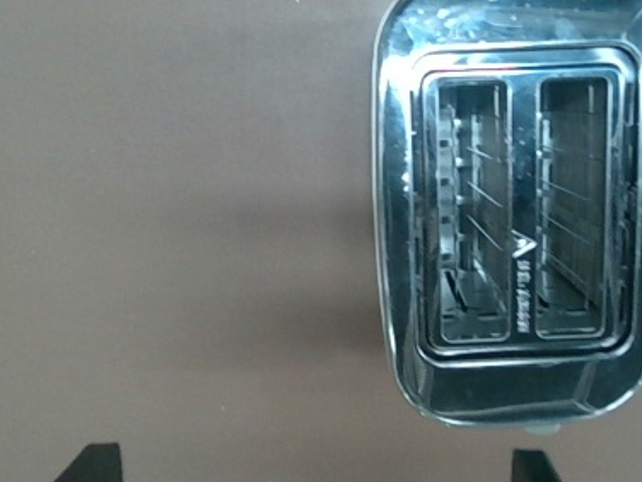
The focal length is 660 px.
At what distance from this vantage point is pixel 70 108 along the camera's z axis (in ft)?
1.744

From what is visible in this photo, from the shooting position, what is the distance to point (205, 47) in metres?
0.514

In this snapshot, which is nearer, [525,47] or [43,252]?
[525,47]

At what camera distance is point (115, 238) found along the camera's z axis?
551mm

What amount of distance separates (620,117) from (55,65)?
418 mm

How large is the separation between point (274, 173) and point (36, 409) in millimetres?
293

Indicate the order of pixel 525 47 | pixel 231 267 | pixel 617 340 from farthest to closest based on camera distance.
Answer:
pixel 231 267, pixel 617 340, pixel 525 47

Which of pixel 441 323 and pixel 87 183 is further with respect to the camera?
pixel 87 183

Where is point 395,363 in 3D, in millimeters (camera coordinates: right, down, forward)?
(42, 68, 368)

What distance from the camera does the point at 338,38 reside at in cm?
50.5

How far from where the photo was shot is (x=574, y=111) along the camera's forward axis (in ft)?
1.228

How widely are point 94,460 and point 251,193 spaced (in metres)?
0.394

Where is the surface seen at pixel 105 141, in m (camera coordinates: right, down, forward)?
(-0.171, -0.080, 0.535)

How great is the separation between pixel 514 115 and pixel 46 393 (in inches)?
18.16

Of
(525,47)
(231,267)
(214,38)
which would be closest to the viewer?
(525,47)

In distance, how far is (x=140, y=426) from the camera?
585mm

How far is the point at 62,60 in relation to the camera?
1.720 feet

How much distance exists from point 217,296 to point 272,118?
15.3cm

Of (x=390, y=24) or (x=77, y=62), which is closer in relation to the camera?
(x=390, y=24)

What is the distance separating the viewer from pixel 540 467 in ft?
0.433

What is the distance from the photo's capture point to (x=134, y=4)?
51.2 cm

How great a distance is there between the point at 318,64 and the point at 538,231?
242mm

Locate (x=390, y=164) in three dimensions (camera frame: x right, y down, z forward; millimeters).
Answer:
(37, -40, 346)
